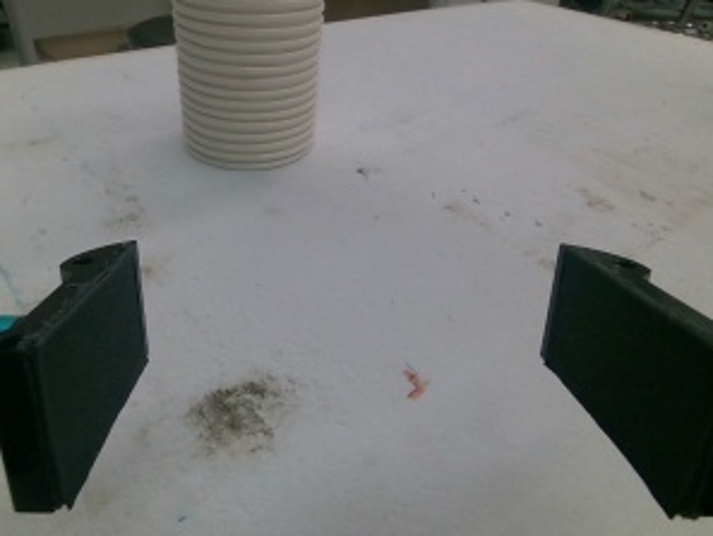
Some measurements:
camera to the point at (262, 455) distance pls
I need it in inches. 5.4
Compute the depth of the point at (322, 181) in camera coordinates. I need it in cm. 25.8
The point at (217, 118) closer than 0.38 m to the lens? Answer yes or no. yes
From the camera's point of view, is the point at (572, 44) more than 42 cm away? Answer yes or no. yes
